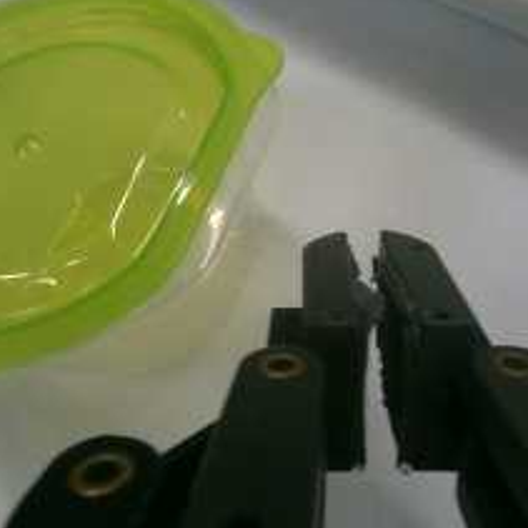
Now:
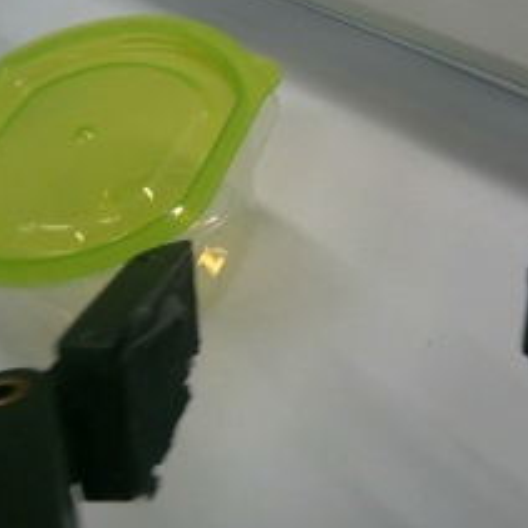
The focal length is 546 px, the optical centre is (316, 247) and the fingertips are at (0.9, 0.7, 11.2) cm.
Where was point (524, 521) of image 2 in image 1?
out of view
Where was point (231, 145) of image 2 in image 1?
[219, 156]
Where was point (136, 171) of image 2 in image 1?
[99, 192]
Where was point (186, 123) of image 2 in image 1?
[159, 124]
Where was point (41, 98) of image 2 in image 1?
out of view
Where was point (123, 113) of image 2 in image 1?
[78, 114]
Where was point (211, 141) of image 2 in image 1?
[193, 149]
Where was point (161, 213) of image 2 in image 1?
[136, 253]
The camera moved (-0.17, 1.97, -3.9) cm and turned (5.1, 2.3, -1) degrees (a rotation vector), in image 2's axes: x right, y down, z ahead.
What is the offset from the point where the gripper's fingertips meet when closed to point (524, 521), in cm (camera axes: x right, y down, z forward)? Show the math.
Match in image 1: out of view, so can't triangulate
Estimated depth ≈ 14.0 cm
Right of the camera = (x − centre x) × depth ÷ focal length = (524 − 316) × 14.0 ÷ 546 = 5.3 cm
Down from the camera = (y − centre y) × depth ÷ focal length = (521 − 247) × 14.0 ÷ 546 = 7.0 cm
From the fingertips = (right, down, depth) − fingertips = (5.3, 7.0, 14.0) − (0.9, 0.7, 11.2) = (4.4, 6.3, 2.8) cm
Between the fingers? no
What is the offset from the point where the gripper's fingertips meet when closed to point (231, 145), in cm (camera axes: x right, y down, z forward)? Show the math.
Match in image 1: (219, 156)
Lens distortion: small
With the camera's turn undone = (219, 156) rotated by (-5.1, -2.3, 1) degrees = (199, 203)
Parallax in y = 203 − 145 = 58 px
Pixels from centre = 203 − 247 = -44 px
Depth = (focal length × move down − pixels from centre × move ahead) ÷ parallax = (546 × 1.97 − (-44) × (-3.9)) ÷ 58 = (1075.62 − 171.6) ÷ 58 = 904.02 ÷ 58 = 15.6 cm
Right of the camera = (x − centre x) × depth ÷ focal length = (231 − 316) × 15.6 ÷ 546 = -2.4 cm
Down from the camera = (y − centre y) × depth ÷ focal length = (145 − 247) × 15.6 ÷ 546 = -2.9 cm
From the fingertips = (right, down, depth) − fingertips = (-2.4, -2.9, 15.6) − (0.9, 0.7, 11.2) = (-3.3, -3.6, 4.4) cm
Between the fingers? no
